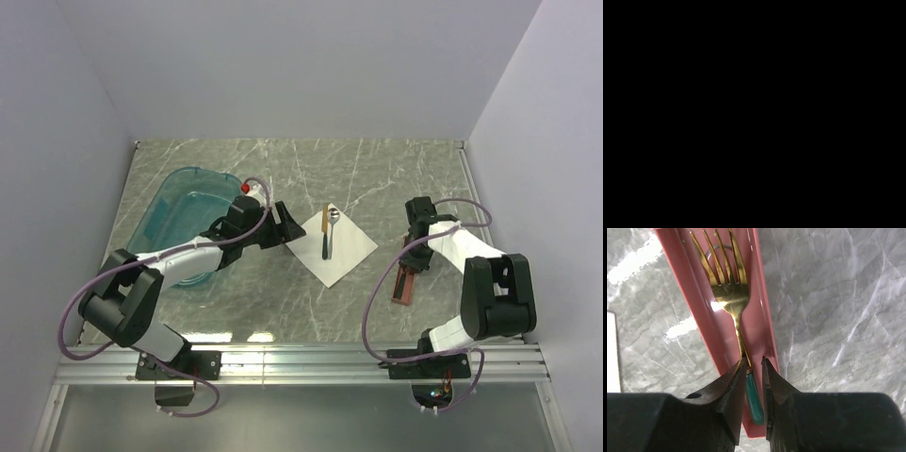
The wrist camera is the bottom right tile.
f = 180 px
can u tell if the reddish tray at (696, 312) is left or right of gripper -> From what I can see, left.
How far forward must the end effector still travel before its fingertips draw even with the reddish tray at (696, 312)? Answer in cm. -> Approx. 1.2 cm.
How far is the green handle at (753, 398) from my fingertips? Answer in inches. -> 1.8 in from the fingertips.
